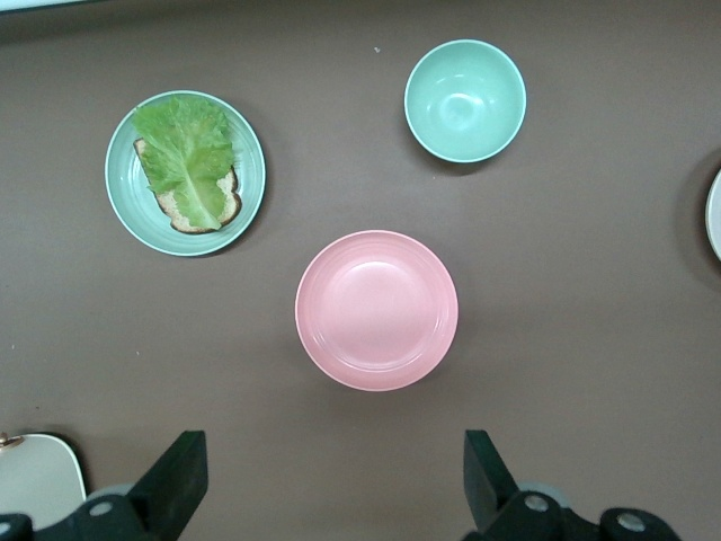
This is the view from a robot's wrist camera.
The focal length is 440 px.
What is the distance between the camera and the surface at x=110, y=409? Round it.
=> about 0.58m
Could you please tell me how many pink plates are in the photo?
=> There is one pink plate.
How far is it from the pink plate at pixel x=377, y=310 over to the surface at x=500, y=321? Round it.
=> about 0.16m
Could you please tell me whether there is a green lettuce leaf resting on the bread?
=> Yes, a green lettuce leaf is resting on the bread.
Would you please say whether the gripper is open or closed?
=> The gripper is open.
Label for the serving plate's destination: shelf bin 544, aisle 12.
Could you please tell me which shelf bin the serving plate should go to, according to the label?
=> The serving plate should go to shelf bin 544.
